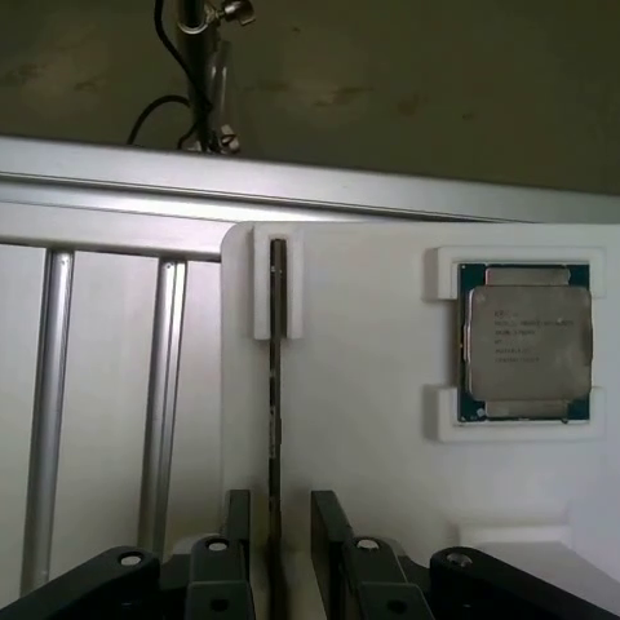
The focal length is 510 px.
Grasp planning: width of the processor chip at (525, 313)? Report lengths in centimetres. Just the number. 4.3
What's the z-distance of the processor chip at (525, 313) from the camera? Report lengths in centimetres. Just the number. 16.4
